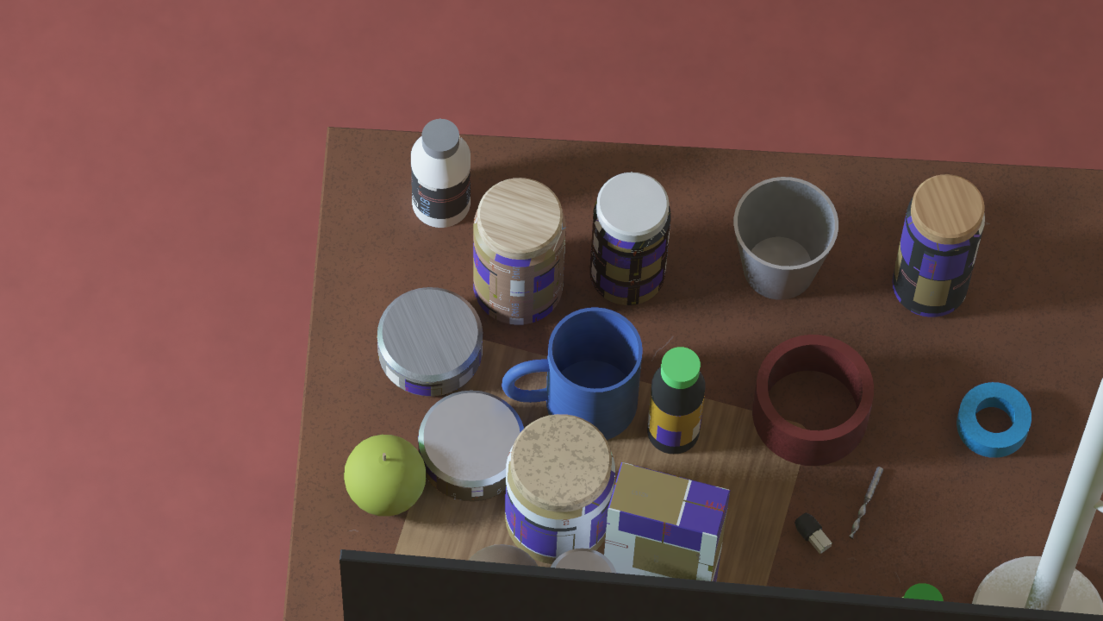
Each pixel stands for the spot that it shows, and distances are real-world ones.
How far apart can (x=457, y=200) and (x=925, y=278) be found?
38.6cm

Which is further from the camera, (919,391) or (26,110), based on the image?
(26,110)

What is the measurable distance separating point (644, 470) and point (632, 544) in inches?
2.61

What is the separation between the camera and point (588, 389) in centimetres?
301.8

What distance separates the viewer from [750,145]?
4.049 m

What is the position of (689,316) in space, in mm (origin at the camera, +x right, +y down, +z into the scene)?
(113, 5, 3153)

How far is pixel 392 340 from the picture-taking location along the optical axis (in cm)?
309.8

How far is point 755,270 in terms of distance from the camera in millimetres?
3115

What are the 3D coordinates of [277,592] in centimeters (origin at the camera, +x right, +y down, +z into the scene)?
(-27.1, 27.8, 381.1)

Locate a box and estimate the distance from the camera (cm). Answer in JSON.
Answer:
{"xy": [665, 525], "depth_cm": 287.2}

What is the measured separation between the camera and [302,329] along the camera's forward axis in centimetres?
394.2

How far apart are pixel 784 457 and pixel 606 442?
188mm

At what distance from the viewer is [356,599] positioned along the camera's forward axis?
264.1cm

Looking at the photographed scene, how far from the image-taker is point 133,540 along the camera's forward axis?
3.833 m

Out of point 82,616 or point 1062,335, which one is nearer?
point 1062,335

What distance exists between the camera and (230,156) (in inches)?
158.68

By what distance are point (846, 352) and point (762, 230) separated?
14.3 cm
